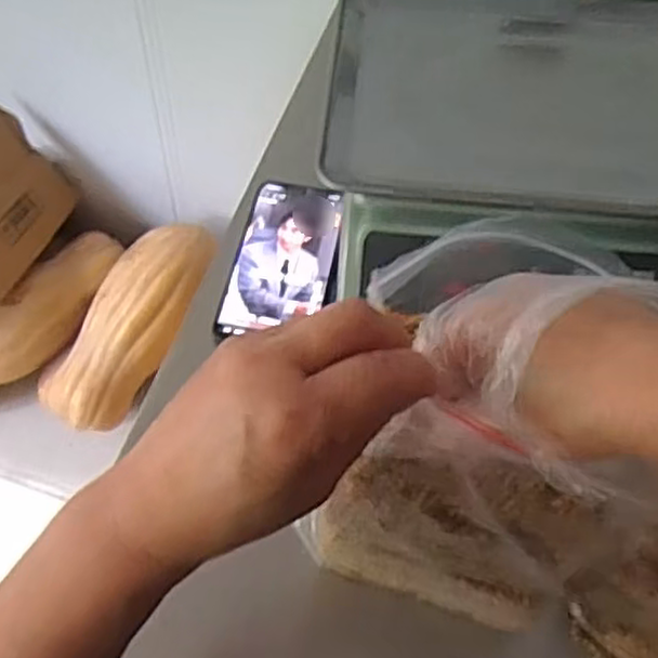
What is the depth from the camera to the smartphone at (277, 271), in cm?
61.1
